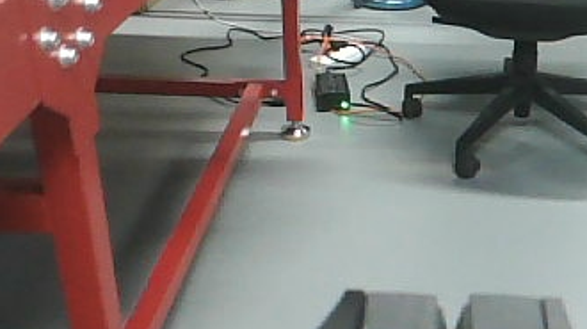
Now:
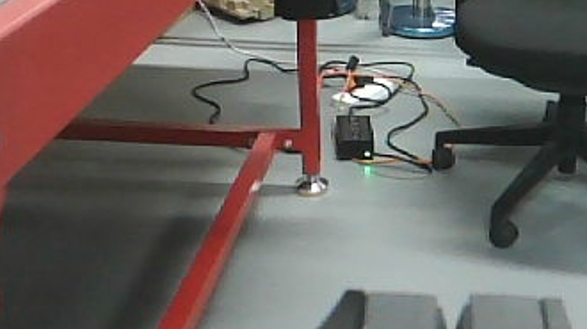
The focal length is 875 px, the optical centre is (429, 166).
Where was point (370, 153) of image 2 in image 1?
[347, 104]
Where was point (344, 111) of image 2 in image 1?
[321, 70]
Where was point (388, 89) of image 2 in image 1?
[362, 52]
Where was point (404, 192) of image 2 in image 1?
[378, 136]
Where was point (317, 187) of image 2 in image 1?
[300, 133]
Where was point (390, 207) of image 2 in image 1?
[365, 149]
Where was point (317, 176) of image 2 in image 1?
[300, 123]
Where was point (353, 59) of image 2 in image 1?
[328, 27]
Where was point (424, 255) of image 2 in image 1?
[397, 186]
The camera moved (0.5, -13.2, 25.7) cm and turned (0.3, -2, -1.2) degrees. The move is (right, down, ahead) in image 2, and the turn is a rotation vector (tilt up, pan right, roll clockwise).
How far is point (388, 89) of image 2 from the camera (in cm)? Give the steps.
In image 1: (362, 52)
Lens distortion: small
With the camera's turn undone = (362, 52) rotated by (-0.3, 2, 1.2) degrees = (395, 56)
Parallax in y = 56 - 89 = -33 px
Pixels from centre = 56 - 166 = -110 px
Depth = (focal length * move down - pixels from centre * move ahead) / parallax = (875 * (-13.2) - (-110) * 25.7) / (-33) = (-11550 - (-2827)) / (-33) = -8723 / (-33) = 264.3 cm
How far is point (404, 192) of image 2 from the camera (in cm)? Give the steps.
In image 1: (378, 136)
Lens distortion: small
With the camera's turn undone = (378, 136) rotated by (-0.3, 2, 1.2) degrees = (409, 140)
Parallax in y = 140 - 192 = -52 px
Pixels from centre = 140 - 166 = -26 px
Depth = (focal length * move down - pixels from centre * move ahead) / parallax = (875 * (-13.2) - (-26) * 25.7) / (-52) = (-11550 - (-668.2)) / (-52) = -10881.8 / (-52) = 209.3 cm
